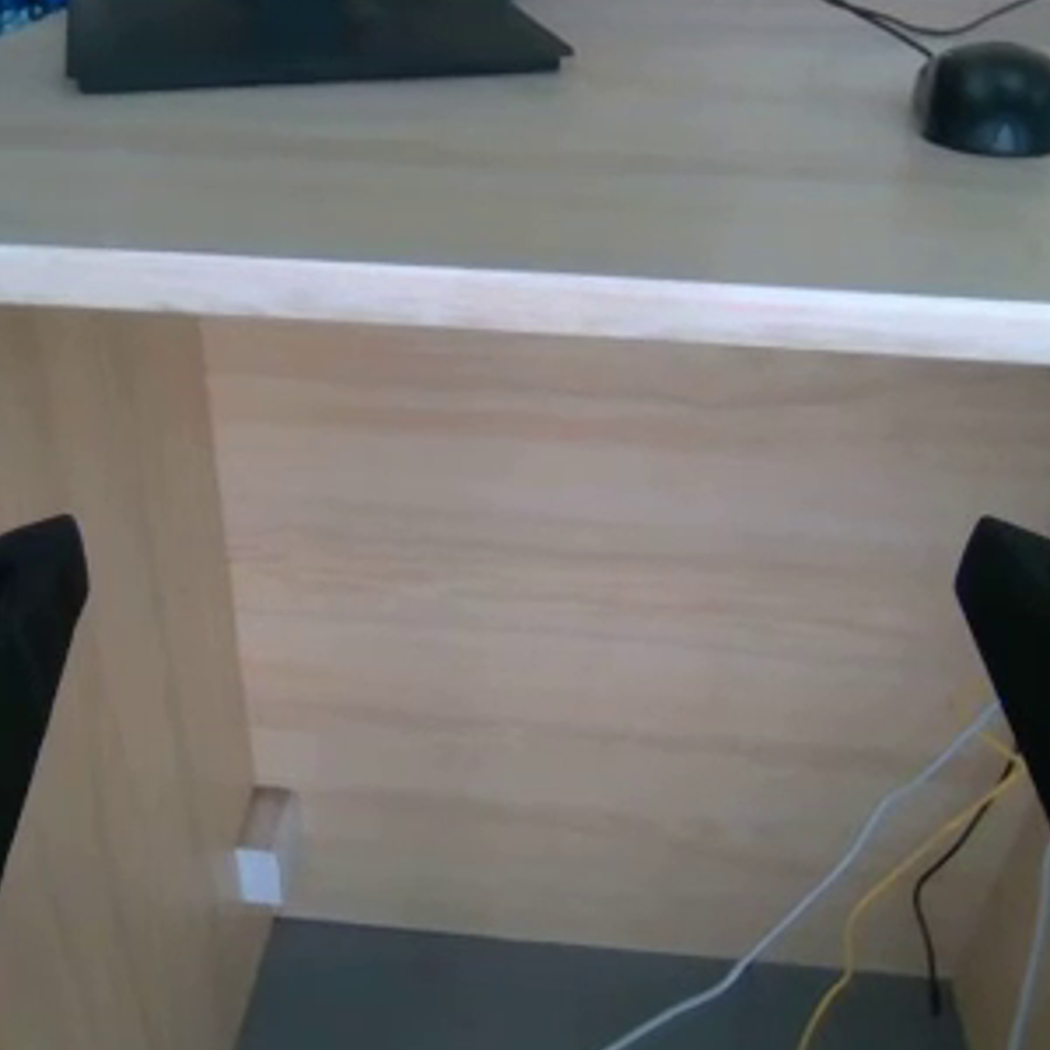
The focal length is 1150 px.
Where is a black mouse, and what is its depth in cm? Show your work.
Position in the image: (988, 89)
Endpoints: (990, 43), (990, 155)
Apparent size = 155 - 43 = 112 px
True size ≈ 4.3 cm
Depth = focal length * true size / apparent size = 1150 * 4.3 / 112 = 44.2 cm
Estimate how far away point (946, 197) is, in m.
0.384
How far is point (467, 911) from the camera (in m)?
1.203
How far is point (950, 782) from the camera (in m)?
0.999
